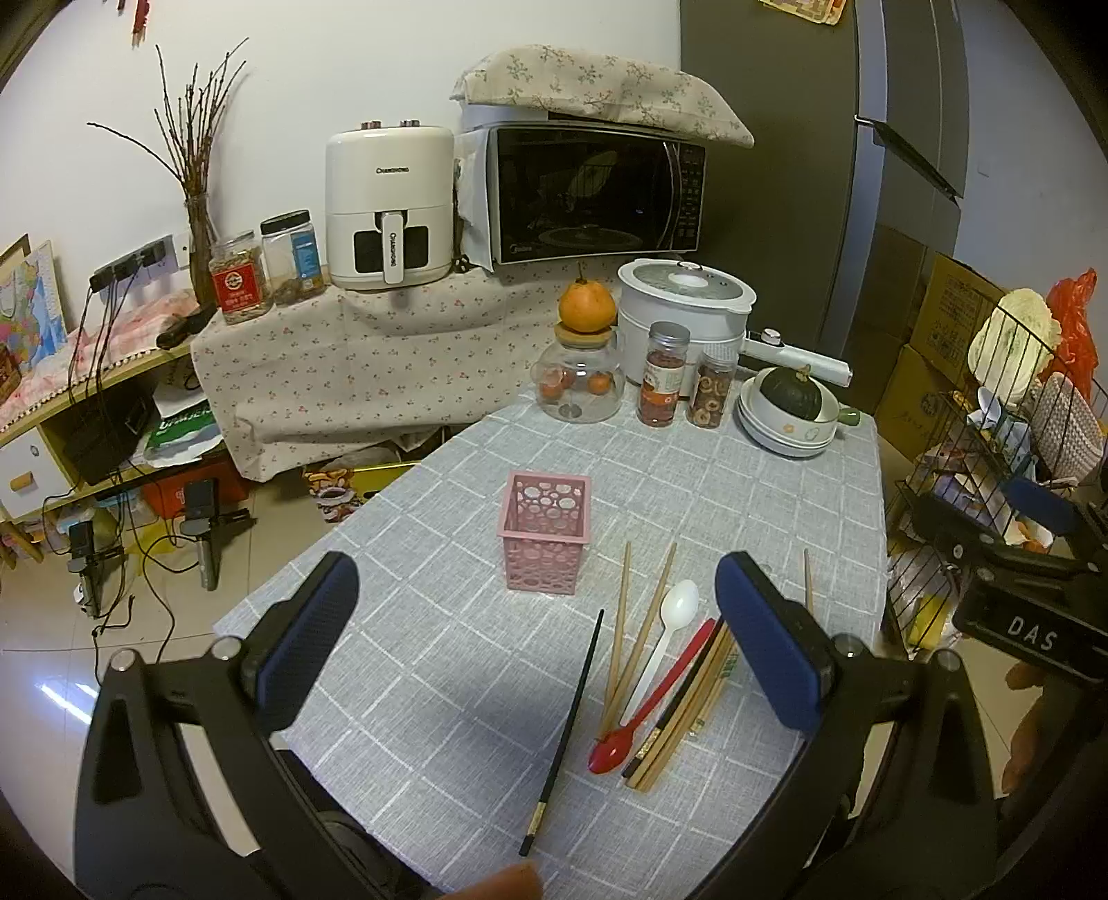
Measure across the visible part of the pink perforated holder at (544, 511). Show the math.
Physical span ≈ 11.5 cm
Opposite edges: (539, 591), (548, 474)
Span in the image = √((548 − 539)² + (591 − 474)²) = 117 px
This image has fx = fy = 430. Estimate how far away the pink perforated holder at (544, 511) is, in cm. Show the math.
Depth = focal length × physical span / span in the image = 430 × 11.5 / 117 = 42.3 cm
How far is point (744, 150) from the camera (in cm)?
74.5
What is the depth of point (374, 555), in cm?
43.5
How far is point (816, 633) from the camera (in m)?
0.07
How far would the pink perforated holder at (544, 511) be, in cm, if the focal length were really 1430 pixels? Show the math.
Depth = focal length × physical span / span in the image = 1430 × 11.5 / 117 = 140.6 cm
